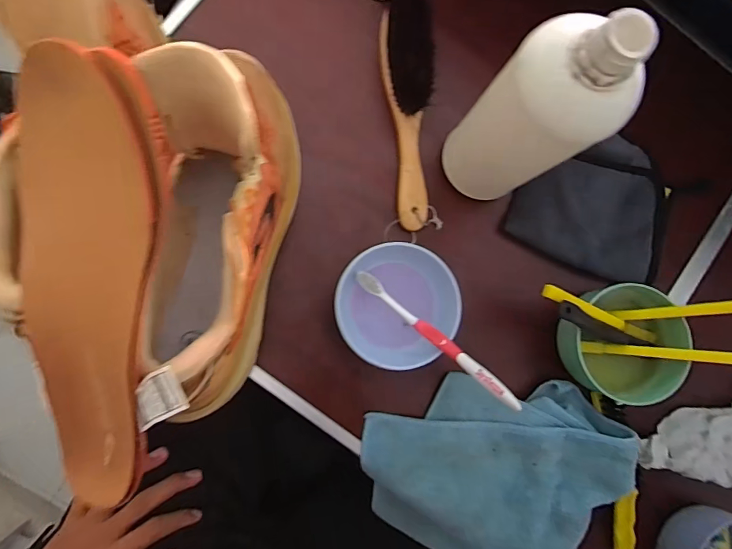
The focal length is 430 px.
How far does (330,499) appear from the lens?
1.783 ft

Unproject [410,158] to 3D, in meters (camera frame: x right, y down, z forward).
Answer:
(0.046, -0.119, 0.446)

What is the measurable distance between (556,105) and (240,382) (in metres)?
0.327

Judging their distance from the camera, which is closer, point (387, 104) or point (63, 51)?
point (63, 51)

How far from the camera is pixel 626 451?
39.1 centimetres

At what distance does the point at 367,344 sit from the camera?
394mm

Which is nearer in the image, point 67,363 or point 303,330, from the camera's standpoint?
point 67,363

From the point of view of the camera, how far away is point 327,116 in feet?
1.490

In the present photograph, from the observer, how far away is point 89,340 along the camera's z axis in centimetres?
28.5

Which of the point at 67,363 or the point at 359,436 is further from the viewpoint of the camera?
the point at 359,436

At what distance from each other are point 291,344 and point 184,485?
0.559 feet

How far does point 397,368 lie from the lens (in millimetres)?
386

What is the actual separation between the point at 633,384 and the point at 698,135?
1.122 ft

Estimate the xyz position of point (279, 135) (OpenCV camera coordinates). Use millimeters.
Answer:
(-77, -124, 387)

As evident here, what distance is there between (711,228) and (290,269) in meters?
0.462

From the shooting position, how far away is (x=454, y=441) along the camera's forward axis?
41.5cm

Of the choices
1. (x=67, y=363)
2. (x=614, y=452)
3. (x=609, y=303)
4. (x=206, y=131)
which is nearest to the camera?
(x=67, y=363)

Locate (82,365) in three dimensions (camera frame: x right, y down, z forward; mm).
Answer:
(-188, 60, 288)

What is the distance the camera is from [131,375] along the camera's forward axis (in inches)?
10.68

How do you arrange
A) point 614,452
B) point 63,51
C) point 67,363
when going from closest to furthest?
point 63,51 < point 67,363 < point 614,452

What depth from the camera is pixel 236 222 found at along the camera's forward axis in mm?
327

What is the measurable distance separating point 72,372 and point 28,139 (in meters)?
0.155

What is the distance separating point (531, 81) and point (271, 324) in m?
0.301
